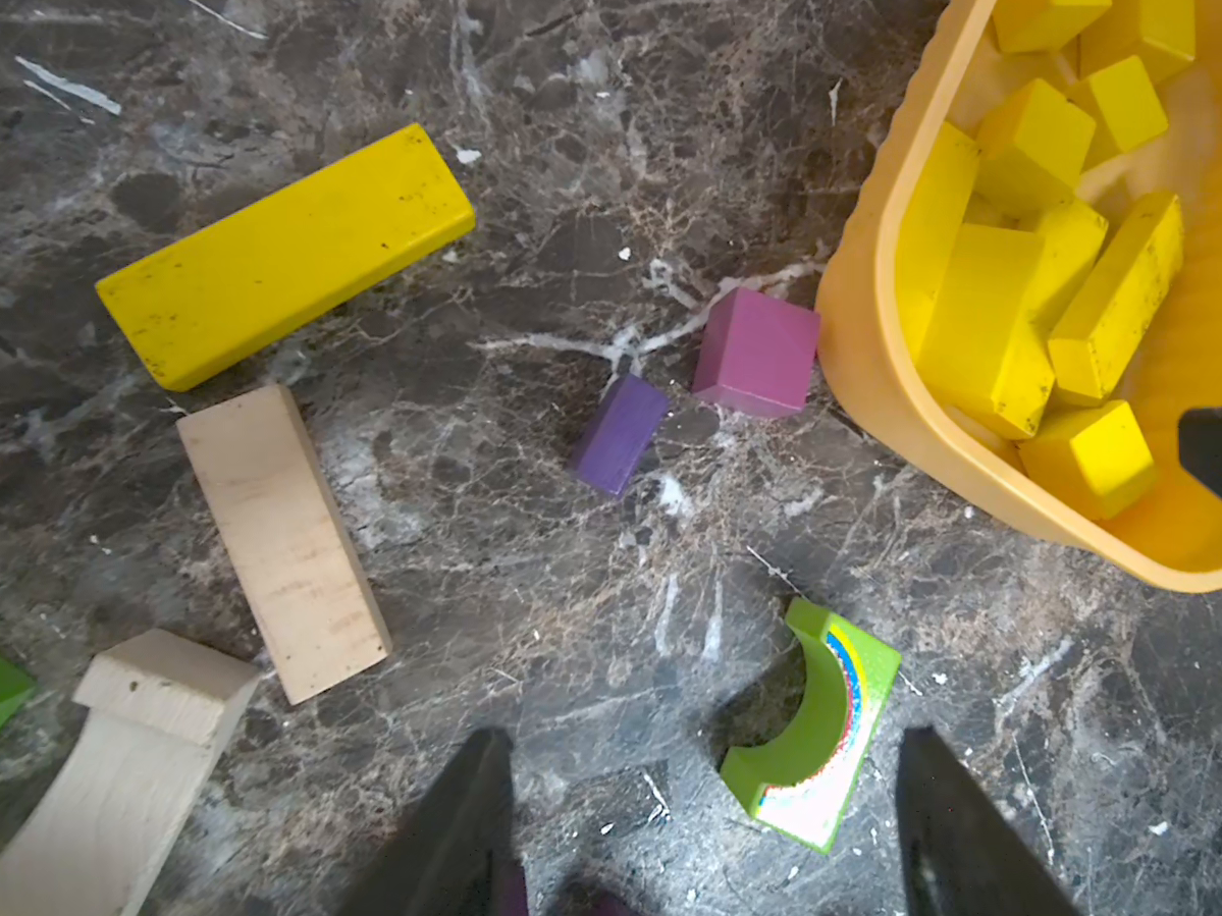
How far back from the lens is the green arch block, in cm?
approx. 21.7 centimeters
length the plain wooden bar please
(in cm)
approx. 7.5 centimeters
